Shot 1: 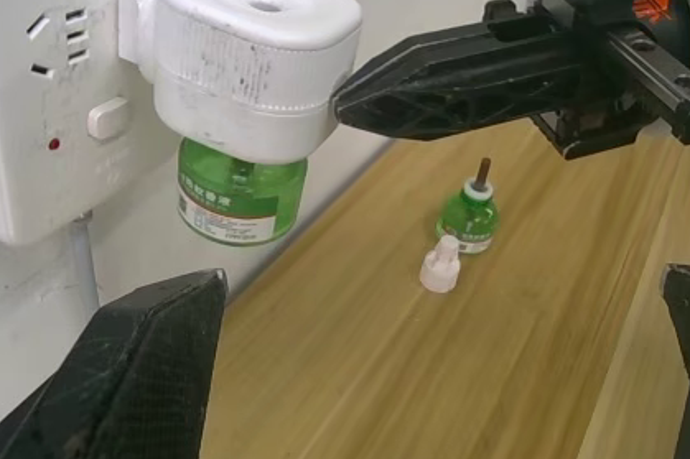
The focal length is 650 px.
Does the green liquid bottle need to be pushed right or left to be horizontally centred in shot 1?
Right.
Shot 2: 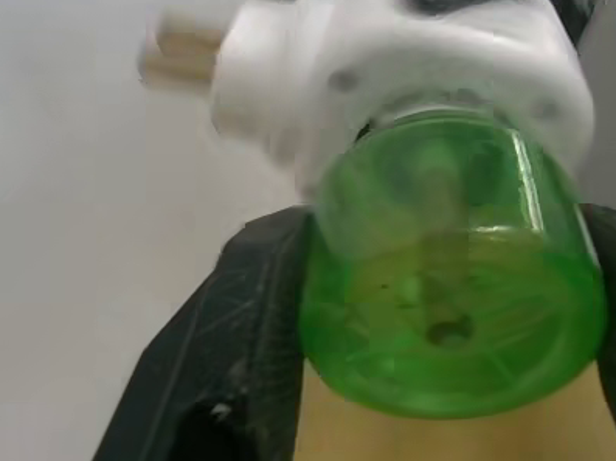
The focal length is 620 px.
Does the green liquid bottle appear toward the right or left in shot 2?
Right.
